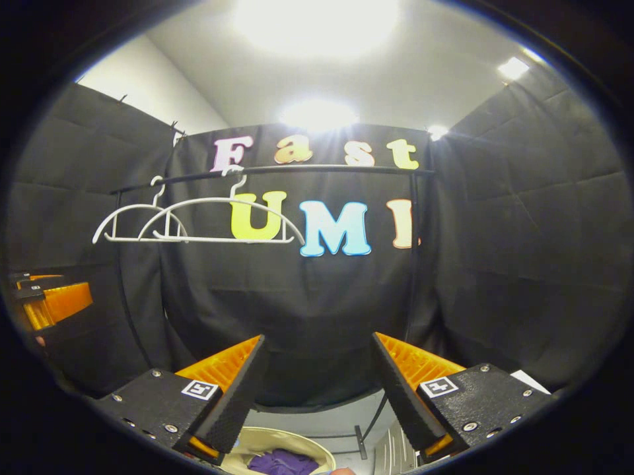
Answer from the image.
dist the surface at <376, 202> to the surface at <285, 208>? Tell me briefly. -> Straight line: 19.1 inches.
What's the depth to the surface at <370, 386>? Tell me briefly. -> Maybe 40.0 inches.
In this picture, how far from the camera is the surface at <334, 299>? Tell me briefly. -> 40.3 inches from the camera.
